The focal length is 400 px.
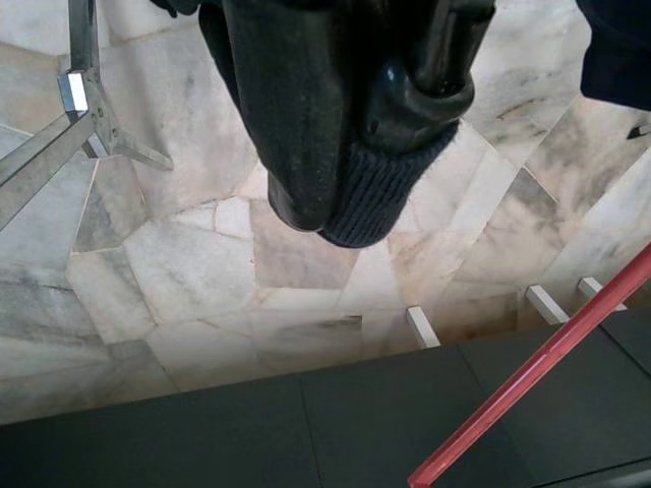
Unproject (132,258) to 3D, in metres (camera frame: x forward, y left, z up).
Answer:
(0.741, 0.356, -0.014)

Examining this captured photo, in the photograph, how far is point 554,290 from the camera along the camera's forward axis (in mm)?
1067

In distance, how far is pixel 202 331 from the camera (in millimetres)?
858

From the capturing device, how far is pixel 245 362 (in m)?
0.937

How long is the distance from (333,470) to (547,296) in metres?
0.749

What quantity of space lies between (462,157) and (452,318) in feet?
1.435

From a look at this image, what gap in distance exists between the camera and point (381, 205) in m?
0.072

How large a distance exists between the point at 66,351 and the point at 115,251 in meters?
0.262

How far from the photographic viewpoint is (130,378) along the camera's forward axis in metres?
0.880

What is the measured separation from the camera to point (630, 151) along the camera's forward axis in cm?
86.5

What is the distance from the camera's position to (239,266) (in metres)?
0.796

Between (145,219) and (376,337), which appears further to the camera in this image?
(376,337)

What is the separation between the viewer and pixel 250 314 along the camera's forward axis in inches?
34.00

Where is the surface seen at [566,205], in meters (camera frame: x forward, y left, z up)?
(0.908, -0.543, 0.102)

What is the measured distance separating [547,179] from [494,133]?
0.190 m

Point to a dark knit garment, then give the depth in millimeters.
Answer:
(370, 209), 73 millimeters
